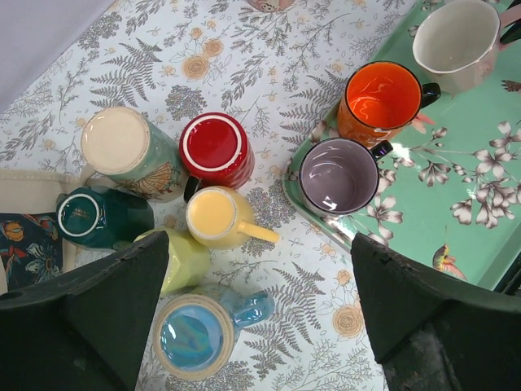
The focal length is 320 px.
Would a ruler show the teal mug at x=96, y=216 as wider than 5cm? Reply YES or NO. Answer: YES.
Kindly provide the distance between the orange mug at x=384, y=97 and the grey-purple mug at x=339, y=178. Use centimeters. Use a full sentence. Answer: Between the orange mug at x=384, y=97 and the grey-purple mug at x=339, y=178, the distance is 12.4cm.
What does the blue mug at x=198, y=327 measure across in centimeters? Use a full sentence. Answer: The breadth of the blue mug at x=198, y=327 is about 7.4cm.
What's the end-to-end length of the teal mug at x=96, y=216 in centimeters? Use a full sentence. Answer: The maximum extent of the teal mug at x=96, y=216 is roughly 12.3cm.
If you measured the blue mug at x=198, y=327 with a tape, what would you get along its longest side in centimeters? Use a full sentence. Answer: Tip to tip, the blue mug at x=198, y=327 measures about 11.8cm.
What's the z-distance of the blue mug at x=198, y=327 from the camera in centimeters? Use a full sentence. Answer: The distance between the lens and the blue mug at x=198, y=327 is 31.6cm.
